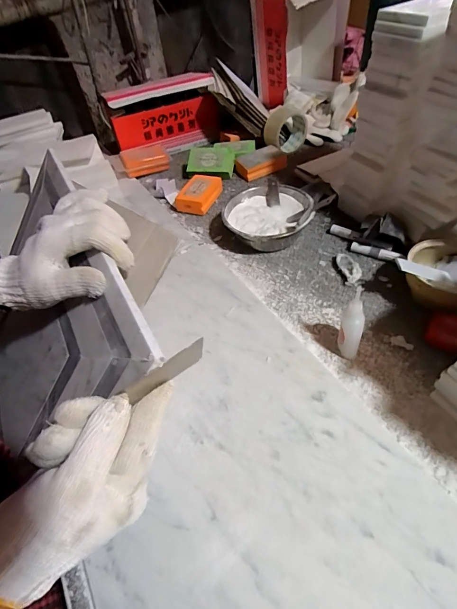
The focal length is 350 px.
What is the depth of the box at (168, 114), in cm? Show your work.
Endpoints: (109, 119), (217, 103)
Actual size ≈ 25.4 cm
Size in pixels = √((217 - 109)² + (119 - 103)²) = 109 px
Distance = focal length · actual size / size in pixels = 350 · 25.4 / 109 = 81.6 cm
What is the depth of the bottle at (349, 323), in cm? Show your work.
Endpoints: (361, 286), (343, 358)
Actual size ≈ 8.3 cm
Size in pixels = √((361 - 343)² + (358 - 286)²) = 74 px
Distance = focal length · actual size / size in pixels = 350 · 8.3 / 74 = 39.3 cm
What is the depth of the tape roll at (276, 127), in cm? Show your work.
Endpoints: (285, 105), (285, 153)
Actual size ≈ 10.7 cm
Size in pixels = 153 - 105 = 48 px
Distance = focal length · actual size / size in pixels = 350 · 10.7 / 48 = 78.0 cm
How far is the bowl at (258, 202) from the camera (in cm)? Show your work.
Endpoints: (221, 215), (313, 215)
Actual size ≈ 15.4 cm
Size in pixels = 313 - 221 = 92 px
Distance = focal length · actual size / size in pixels = 350 · 15.4 / 92 = 58.6 cm
